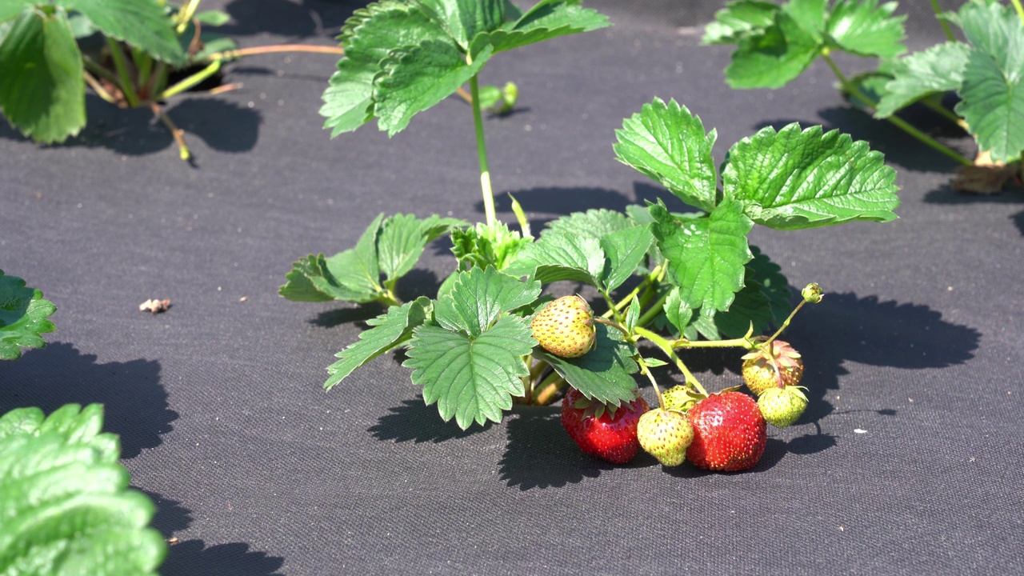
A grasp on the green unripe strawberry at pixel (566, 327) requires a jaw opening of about 1.1 inches.
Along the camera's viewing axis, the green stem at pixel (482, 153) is 27.4 inches out.
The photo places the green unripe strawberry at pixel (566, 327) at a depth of 22.7 inches.
